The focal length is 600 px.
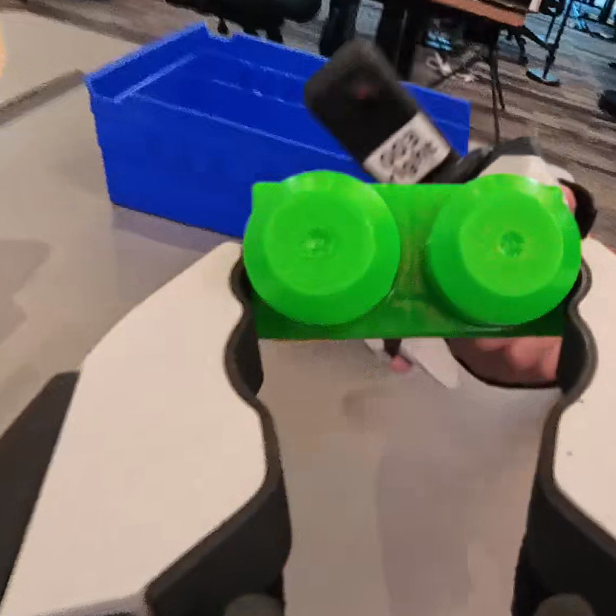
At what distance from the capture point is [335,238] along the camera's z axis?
101 millimetres

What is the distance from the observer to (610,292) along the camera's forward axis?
98 mm

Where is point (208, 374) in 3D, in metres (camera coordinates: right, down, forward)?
(-0.013, 0.009, 0.093)

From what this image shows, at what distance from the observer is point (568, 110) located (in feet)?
11.060

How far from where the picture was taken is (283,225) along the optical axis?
0.102m

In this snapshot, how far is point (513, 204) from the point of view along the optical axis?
96mm

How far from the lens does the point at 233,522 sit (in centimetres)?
7.1

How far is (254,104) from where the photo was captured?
633mm

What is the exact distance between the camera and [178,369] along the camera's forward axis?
95mm

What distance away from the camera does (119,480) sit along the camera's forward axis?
0.079 m
